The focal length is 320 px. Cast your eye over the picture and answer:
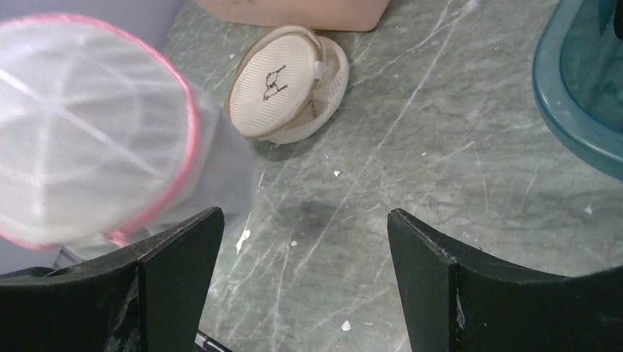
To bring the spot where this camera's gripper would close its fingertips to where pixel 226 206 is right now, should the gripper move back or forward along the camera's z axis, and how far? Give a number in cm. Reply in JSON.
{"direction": "forward", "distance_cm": 10.1}

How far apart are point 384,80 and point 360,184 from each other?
5.15 inches

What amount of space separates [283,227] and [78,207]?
225mm

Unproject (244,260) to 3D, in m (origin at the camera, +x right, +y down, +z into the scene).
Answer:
(-0.091, 0.107, 0.397)

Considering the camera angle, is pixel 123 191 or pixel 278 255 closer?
pixel 123 191

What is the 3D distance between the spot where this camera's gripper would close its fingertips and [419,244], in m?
0.061

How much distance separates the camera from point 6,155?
6.84 inches

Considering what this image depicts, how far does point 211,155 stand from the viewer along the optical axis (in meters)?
0.233

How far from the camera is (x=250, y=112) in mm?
429

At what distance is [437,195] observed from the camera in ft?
0.967

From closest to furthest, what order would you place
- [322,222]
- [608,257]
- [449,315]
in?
1. [449,315]
2. [608,257]
3. [322,222]

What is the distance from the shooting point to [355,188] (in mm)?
345

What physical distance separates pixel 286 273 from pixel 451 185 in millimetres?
196

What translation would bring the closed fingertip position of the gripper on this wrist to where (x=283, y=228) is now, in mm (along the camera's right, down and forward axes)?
(-34, 45, 231)

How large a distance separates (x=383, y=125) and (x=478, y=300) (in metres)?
0.303

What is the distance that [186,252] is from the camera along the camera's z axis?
108 mm

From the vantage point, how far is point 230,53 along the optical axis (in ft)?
1.962

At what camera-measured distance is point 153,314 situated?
0.087 meters

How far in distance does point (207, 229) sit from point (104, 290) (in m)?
0.062

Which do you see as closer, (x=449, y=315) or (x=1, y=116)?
(x=449, y=315)

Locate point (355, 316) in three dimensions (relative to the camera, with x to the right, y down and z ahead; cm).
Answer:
(3.5, 13.3, 29.7)

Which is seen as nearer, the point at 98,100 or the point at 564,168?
the point at 98,100

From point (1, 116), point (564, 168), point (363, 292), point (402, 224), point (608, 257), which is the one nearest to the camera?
point (402, 224)

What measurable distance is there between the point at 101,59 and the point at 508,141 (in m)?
0.321

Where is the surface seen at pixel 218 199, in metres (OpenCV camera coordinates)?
(-0.075, 0.019, 0.242)

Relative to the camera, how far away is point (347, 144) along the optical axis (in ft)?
1.226

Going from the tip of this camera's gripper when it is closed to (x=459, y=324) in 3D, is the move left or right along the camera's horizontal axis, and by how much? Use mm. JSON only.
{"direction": "right", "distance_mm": 39}
